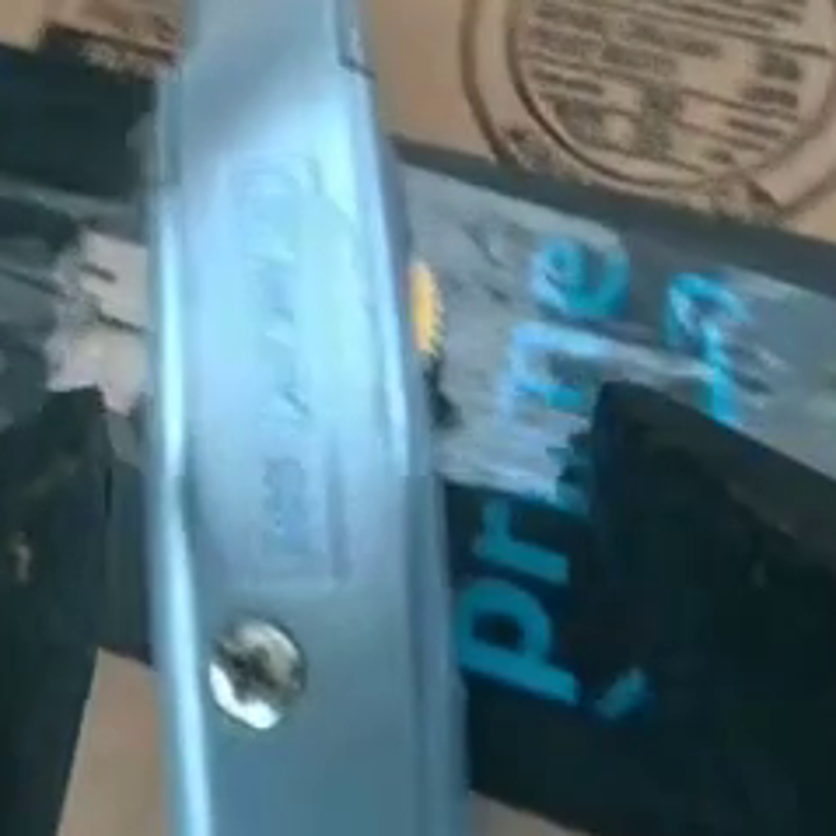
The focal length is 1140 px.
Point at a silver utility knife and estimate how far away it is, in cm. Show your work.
Position in the image: (302, 592)
Edges: (151, 425), (430, 399)
Size in the image = √((430 - 151)² + (425 - 399)²) = 280 px
Real size ≈ 3.1 cm
Depth = focal length · real size / size in the image = 1140 · 3.1 / 280 = 12.6 cm
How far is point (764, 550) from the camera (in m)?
0.076
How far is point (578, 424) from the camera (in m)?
0.129
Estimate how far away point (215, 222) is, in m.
0.128
